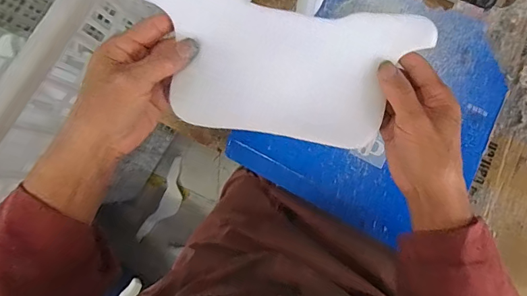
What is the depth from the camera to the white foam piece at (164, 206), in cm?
110.4
